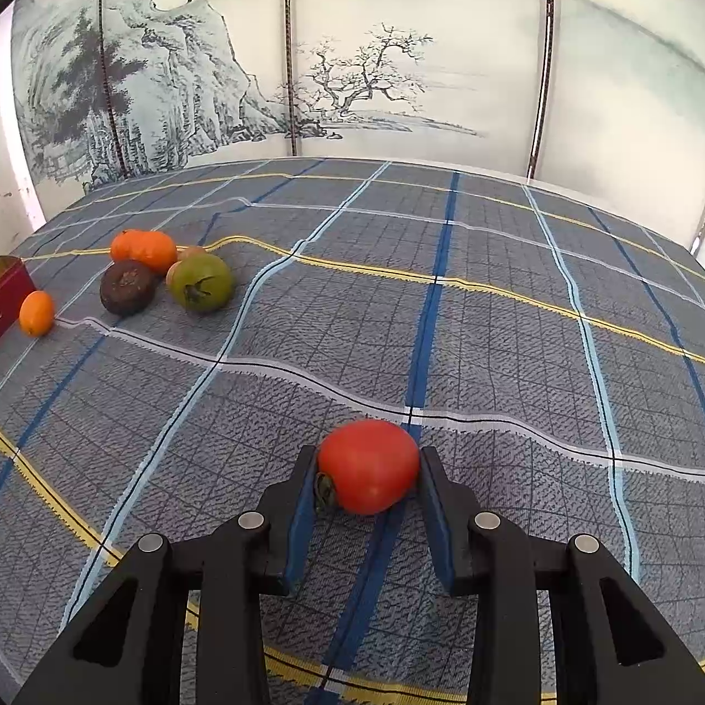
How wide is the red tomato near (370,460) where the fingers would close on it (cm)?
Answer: ~3.0 centimetres.
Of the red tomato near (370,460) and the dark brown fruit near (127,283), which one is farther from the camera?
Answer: The dark brown fruit.
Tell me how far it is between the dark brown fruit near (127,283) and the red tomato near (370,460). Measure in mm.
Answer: ~206 millimetres.
